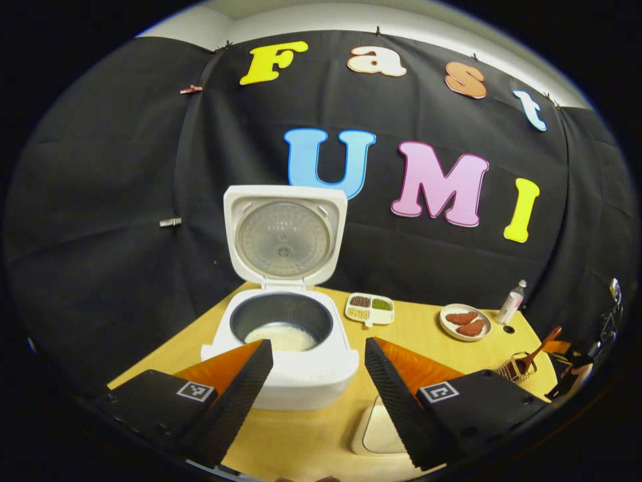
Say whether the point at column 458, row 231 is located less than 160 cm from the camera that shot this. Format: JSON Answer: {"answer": true}
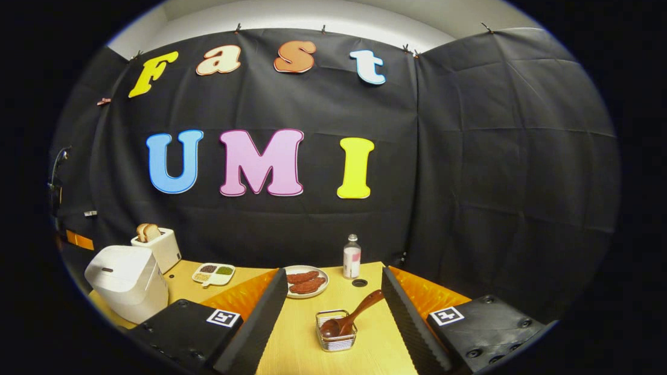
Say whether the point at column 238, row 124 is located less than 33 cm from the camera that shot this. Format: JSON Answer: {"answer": false}
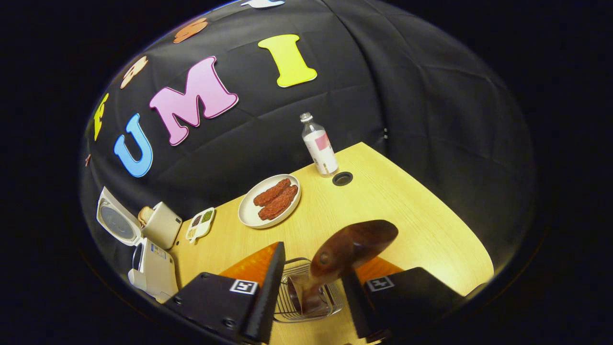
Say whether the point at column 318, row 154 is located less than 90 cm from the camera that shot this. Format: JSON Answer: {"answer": true}
